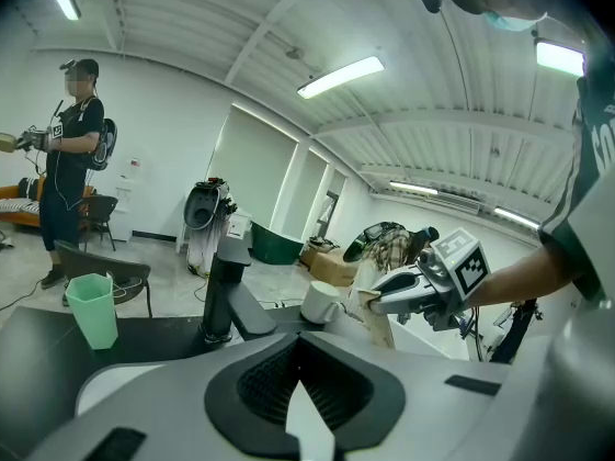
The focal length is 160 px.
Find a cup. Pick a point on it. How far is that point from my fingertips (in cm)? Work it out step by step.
Where the fingertips would meet: pixel (304, 327), depth ≈ 11.0 cm
Cup: pixel (321, 304), depth ≈ 40.7 cm
Ahead = object depth - fingertip depth = 40.7 - 11.0 = 29.7 cm
Right of the fingertips ≈ 6.4 cm
Down from the fingertips ≈ 8.1 cm
Distance = √(ahead² + right² + down²) = √(29.7² + 6.4² + 8.1²) = 31.4 cm
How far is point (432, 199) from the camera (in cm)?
334.9
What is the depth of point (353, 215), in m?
4.865
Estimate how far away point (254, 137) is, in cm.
265.3
